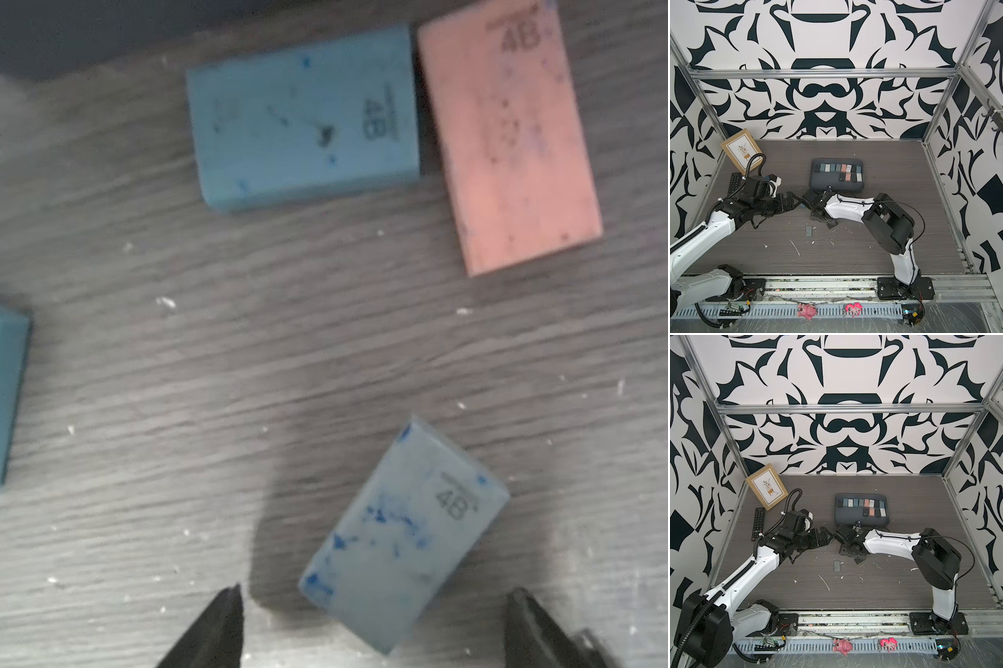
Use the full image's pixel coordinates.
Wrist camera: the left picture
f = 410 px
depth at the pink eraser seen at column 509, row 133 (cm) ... 7.5
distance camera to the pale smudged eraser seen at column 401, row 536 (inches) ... 3.4
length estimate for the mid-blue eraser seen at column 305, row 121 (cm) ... 4.3
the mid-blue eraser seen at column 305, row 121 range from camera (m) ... 0.078
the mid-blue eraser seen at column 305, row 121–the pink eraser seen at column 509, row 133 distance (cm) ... 3.8
